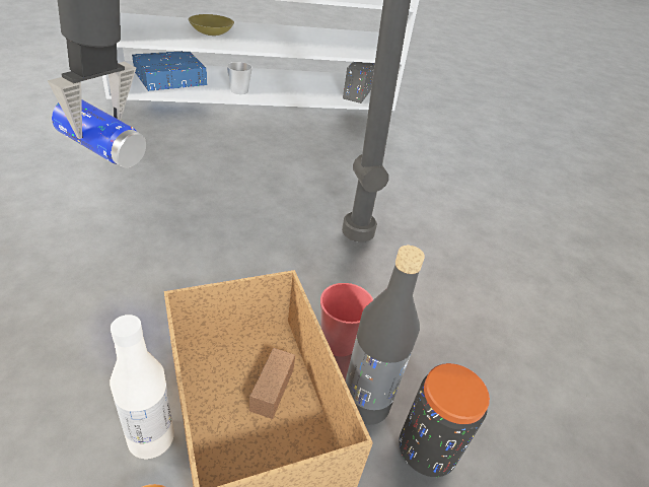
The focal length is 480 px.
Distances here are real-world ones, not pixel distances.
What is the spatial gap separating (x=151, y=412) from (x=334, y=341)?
297 millimetres

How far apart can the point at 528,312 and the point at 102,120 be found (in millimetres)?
824

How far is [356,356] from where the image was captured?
24.99 inches

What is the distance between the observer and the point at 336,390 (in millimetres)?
634

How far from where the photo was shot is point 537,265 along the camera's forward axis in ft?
3.401

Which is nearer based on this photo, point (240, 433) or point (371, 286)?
point (240, 433)

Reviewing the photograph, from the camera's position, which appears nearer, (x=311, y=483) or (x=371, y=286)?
(x=311, y=483)

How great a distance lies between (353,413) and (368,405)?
8.9cm

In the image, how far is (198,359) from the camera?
0.747 m

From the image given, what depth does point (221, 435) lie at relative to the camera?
657 millimetres

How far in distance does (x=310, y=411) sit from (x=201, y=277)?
33.7cm

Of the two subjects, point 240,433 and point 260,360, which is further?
point 260,360

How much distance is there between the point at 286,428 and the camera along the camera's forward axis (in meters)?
0.676

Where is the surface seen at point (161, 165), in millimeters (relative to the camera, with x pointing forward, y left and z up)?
(1166, 399, 190)

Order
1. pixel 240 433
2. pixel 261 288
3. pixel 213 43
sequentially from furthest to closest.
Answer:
pixel 213 43, pixel 261 288, pixel 240 433

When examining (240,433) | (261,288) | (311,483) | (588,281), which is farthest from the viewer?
(588,281)

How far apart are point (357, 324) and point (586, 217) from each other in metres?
0.811

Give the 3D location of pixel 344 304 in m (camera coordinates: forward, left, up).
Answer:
(0.801, -0.033, -0.103)

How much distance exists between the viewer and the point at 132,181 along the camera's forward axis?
110.2 cm

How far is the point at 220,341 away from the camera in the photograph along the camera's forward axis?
77.9 cm

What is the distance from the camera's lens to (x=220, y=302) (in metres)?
0.741

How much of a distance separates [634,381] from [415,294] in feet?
1.303

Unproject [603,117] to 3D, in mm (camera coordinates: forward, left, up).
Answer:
(1767, -1039, 469)
